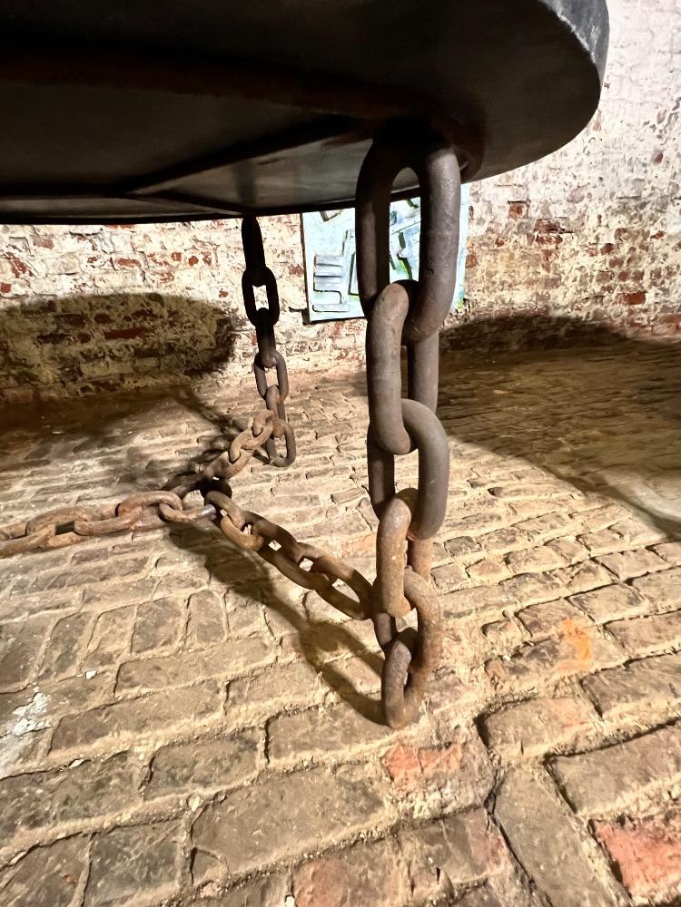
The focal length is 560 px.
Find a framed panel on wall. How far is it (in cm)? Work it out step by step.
Position in the image: (342, 257)
Endpoints: (306, 275), (468, 224)
Apparent size = sqrt((468 - 306)^2 + (275 - 224)^2) = 170 px
True size: about 80.0 cm
Distance from the camera = focal length * true size / apparent size = 560 * 80.0 / 170 = 263.5 cm
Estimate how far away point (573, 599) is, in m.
1.18
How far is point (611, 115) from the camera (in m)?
2.74
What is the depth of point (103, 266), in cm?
241.6
